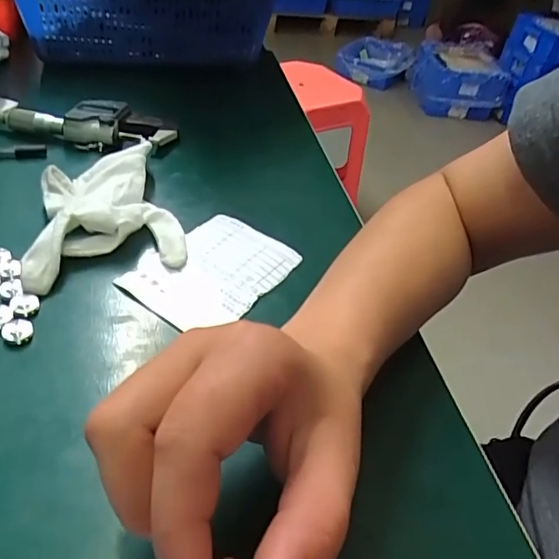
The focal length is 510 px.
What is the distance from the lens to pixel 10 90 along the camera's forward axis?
18.80 inches

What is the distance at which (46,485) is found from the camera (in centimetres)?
21.1

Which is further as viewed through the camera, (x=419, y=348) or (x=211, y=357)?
(x=419, y=348)

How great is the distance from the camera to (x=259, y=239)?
13.80 inches

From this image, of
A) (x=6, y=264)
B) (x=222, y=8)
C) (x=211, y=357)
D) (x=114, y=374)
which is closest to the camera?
(x=211, y=357)

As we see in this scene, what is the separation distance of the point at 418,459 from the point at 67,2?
507 mm

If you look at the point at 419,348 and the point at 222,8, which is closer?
the point at 419,348

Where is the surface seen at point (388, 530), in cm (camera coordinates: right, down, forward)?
(4.6, 10.9, 22.6)

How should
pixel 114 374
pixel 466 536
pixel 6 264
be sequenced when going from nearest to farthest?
pixel 466 536, pixel 114 374, pixel 6 264

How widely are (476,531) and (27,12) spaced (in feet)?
1.836

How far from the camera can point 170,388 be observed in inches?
5.66

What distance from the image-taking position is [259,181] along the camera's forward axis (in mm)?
417

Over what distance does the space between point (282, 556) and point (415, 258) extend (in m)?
0.188

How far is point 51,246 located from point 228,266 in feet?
0.363

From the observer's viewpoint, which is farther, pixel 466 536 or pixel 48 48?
pixel 48 48

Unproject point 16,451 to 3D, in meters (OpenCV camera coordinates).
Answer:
(-0.121, 0.079, 0.219)

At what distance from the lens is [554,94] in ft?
0.838

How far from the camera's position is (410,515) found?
0.757 ft

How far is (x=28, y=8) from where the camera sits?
47.4 centimetres

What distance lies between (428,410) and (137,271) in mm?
186

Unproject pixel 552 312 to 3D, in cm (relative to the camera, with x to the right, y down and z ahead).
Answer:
(34.0, 4.2, 68.3)

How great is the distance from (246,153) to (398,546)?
328 mm

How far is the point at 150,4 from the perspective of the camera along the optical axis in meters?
0.499
